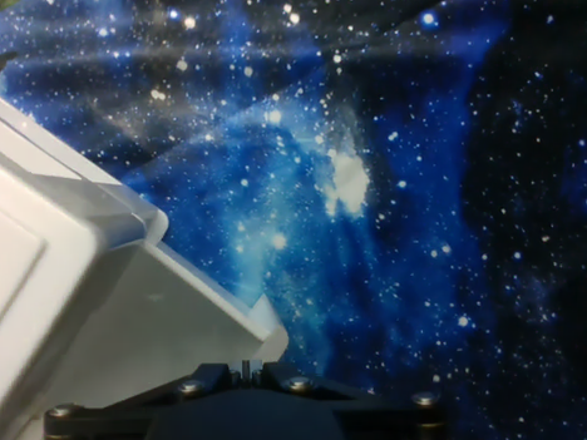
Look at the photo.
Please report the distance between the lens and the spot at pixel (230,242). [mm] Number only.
384
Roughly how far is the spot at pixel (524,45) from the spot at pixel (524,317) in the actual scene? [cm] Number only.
18.6
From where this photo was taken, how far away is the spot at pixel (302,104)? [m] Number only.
0.383
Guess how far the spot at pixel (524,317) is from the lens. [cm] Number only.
40.3
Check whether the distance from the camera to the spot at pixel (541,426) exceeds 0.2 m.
yes
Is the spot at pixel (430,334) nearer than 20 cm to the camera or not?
no
